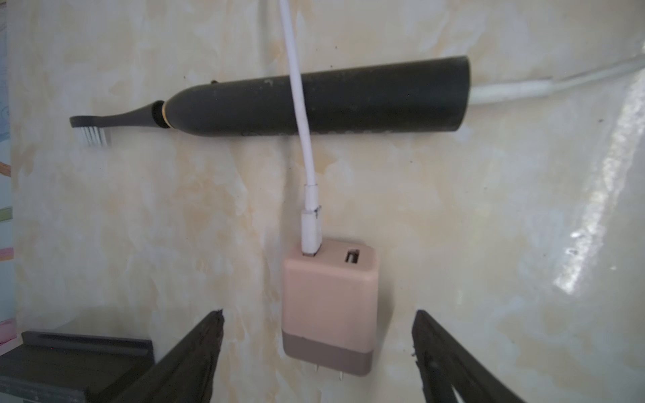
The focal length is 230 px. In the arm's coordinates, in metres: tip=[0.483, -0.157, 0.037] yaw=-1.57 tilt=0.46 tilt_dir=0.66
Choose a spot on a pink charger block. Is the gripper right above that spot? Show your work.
Pink charger block: at (328, 307)
Spot straight below the gripper: (319, 324)
Gap right in the picture ≈ 0.005 m
Gap up in the picture ≈ 0.008 m
Picture right, in the arm's axes = (cos(yaw), sin(yaw)) = (cos(-1.57), sin(-1.57)) = (0.001, -1.000)
Picture up, in the arm's axes = (-sin(yaw), cos(yaw)) = (1.000, 0.001)
Move = gap right × picture right + gap up × picture up = 0.005 × (0.001, -1.000) + 0.008 × (1.000, 0.001) = (0.008, -0.005) m
Goal = tip + move = (0.483, -0.157) + (0.008, -0.005) = (0.491, -0.162) m
Length of the move = √(0.008² + (-0.005)²) = 0.009 m
Lined up (within 0.02 m)? 0.009 < 0.02, so yes
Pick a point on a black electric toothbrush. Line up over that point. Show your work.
Black electric toothbrush: at (313, 105)
Spot straight below the gripper: (319, 324)
Gap right in the picture ≈ -0.002 m
Gap up in the picture ≈ 0.084 m
Picture right, in the arm's axes = (cos(yaw), sin(yaw)) = (cos(-1.57), sin(-1.57)) = (0.001, -1.000)
Picture up, in the arm's axes = (-sin(yaw), cos(yaw)) = (1.000, 0.001)
Move = gap right × picture right + gap up × picture up = -0.002 × (0.001, -1.000) + 0.084 × (1.000, 0.001) = (0.084, 0.002) m
Goal = tip + move = (0.483, -0.157) + (0.084, 0.002) = (0.567, -0.155) m
Length of the move = √(0.084² + 0.002²) = 0.084 m
Lined up already (within 0.02 m)? 0.084 ≥ 0.02, so no
